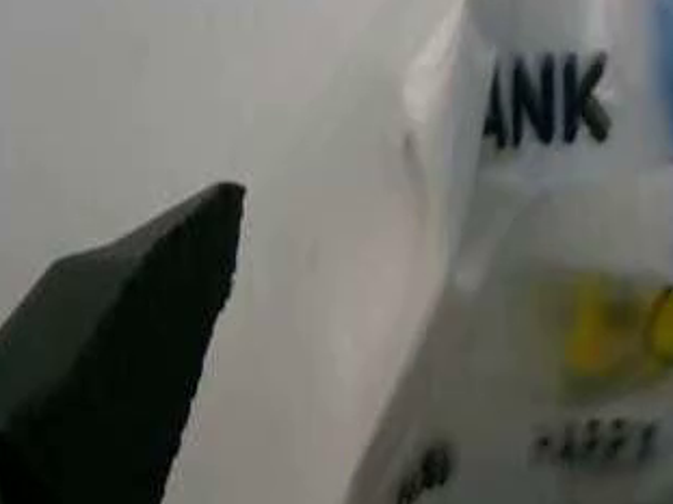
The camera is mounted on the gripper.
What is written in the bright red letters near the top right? The letters are dark, not red; they read "ANK".
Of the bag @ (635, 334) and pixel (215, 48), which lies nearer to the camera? pixel (215, 48)
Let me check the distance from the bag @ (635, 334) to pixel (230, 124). 20.6 cm
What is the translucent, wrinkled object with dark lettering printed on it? It appears to be a plastic bag.
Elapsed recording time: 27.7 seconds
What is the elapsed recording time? 27.7 seconds
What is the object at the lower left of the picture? It is a dark, pointed gripper finger.
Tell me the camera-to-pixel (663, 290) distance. 32.9 cm
